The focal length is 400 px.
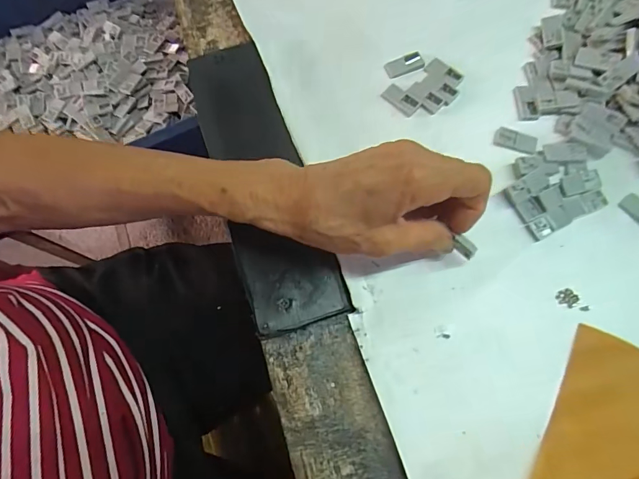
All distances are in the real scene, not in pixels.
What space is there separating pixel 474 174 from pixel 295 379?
15.5cm

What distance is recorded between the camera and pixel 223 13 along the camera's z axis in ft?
1.090

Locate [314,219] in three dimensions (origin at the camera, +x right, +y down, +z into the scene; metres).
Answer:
(-0.003, -0.010, 0.203)

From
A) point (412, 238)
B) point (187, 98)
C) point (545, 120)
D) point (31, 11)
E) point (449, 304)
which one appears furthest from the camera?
point (31, 11)

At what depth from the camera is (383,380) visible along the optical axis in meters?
0.233

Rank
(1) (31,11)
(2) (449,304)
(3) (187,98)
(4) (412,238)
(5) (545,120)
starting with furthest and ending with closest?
(1) (31,11) → (3) (187,98) → (5) (545,120) → (2) (449,304) → (4) (412,238)

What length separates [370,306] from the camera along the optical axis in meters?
0.252

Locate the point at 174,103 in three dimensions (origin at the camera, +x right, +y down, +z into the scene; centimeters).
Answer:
(-17.2, -16.2, 47.7)

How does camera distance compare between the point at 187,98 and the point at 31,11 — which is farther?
the point at 31,11

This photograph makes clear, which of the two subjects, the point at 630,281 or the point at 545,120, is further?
the point at 545,120

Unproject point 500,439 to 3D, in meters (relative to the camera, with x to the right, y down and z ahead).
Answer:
(0.101, 0.111, 0.222)

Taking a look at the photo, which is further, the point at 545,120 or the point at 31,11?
the point at 31,11

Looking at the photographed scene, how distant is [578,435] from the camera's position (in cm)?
22.2

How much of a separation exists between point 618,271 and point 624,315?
0.091 feet

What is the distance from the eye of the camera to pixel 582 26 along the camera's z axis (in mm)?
299

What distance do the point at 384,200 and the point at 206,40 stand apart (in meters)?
0.230

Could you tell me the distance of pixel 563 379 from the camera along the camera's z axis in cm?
23.4

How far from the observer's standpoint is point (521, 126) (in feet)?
0.951

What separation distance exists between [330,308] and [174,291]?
0.147 metres

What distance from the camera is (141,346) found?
31.6cm

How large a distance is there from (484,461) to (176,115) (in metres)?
0.451

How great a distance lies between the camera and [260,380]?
331 millimetres

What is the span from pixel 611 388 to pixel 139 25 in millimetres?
622
